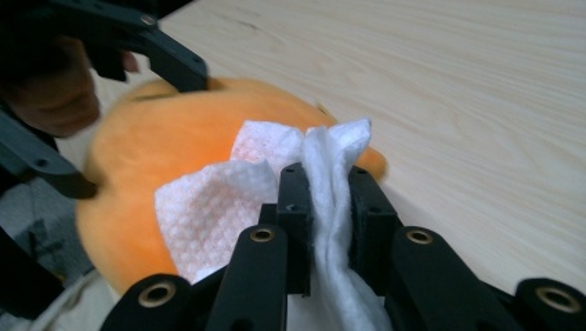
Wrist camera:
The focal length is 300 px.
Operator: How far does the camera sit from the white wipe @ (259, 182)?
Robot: about 4.1 inches
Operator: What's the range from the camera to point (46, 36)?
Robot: about 5.9 inches
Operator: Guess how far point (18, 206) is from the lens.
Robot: about 54.2 inches
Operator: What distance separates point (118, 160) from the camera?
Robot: about 5.2 inches
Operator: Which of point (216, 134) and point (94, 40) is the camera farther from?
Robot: point (94, 40)
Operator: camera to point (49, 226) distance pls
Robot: about 48.8 inches
